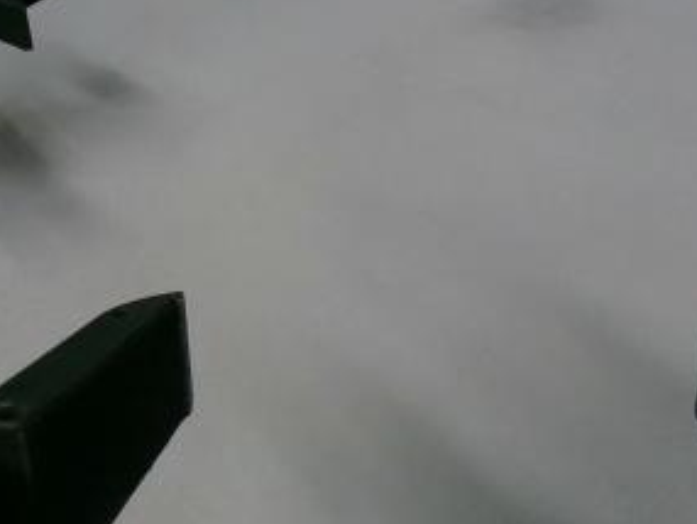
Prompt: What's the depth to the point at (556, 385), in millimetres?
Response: 169

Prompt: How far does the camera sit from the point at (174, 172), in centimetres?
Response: 29.5

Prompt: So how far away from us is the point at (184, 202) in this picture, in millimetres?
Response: 278

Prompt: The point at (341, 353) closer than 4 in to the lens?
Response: no

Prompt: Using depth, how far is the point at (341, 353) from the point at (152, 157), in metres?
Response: 0.179

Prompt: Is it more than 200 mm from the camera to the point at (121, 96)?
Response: yes

